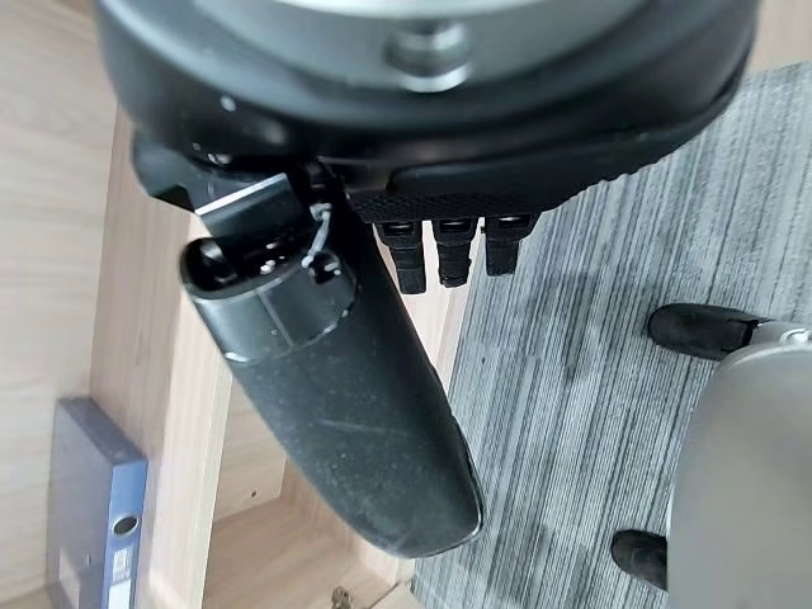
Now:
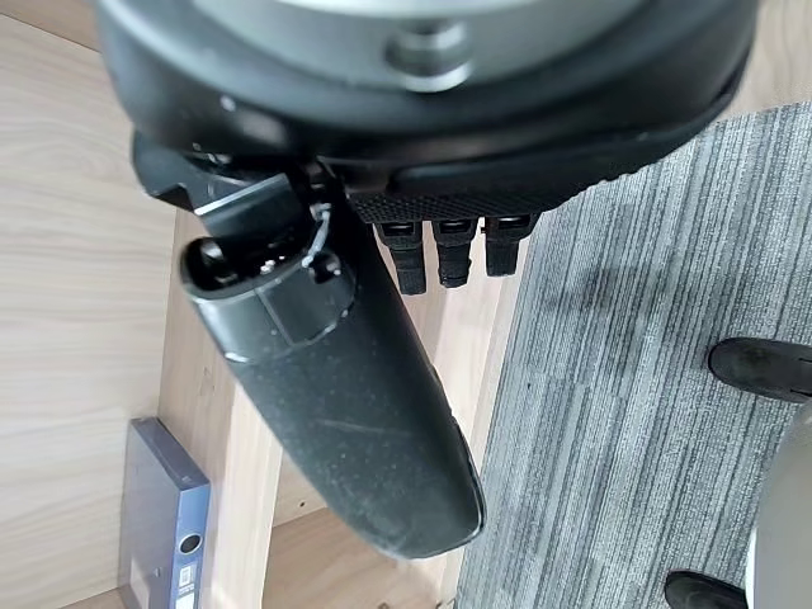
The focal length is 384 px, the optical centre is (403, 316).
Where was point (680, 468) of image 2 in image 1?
[623, 431]
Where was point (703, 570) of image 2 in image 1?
[646, 527]
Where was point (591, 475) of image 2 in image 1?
[542, 443]
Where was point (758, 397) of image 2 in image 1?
[692, 359]
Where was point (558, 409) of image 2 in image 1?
[511, 381]
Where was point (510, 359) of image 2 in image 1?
[466, 337]
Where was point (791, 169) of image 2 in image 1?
[720, 146]
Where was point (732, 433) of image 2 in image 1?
[670, 394]
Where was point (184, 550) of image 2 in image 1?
[118, 531]
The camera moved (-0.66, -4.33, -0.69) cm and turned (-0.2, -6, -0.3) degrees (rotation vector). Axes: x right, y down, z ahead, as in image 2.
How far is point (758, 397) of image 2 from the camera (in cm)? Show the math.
Match in image 1: (692, 359)
Lens distortion: small
With the camera's turn undone = (692, 359) rotated by (0.2, 6, 0.3) degrees = (760, 363)
Parallax in y = 363 - 397 = -34 px
Pixels from centre = 363 - 316 = 47 px
Depth = (focal length * move down - pixels from centre * move ahead) / parallax = (384 * (-4.33) - 47 * (-0.69)) / (-34) = (-1662.72 - (-32.43)) / (-34) = -1630.29 / (-34) = 47.9 cm
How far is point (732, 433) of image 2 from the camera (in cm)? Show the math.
Match in image 1: (670, 394)
Lens distortion: small
With the camera's turn undone = (670, 394) rotated by (0.2, 6, 0.3) degrees = (734, 401)
Parallax in y = 401 - 433 = -32 px
Pixels from centre = 401 - 316 = 85 px
Depth = (focal length * move down - pixels from centre * move ahead) / parallax = (384 * (-4.33) - 85 * (-0.69)) / (-32) = (-1662.72 - (-58.65)) / (-32) = -1604.07 / (-32) = 50.1 cm
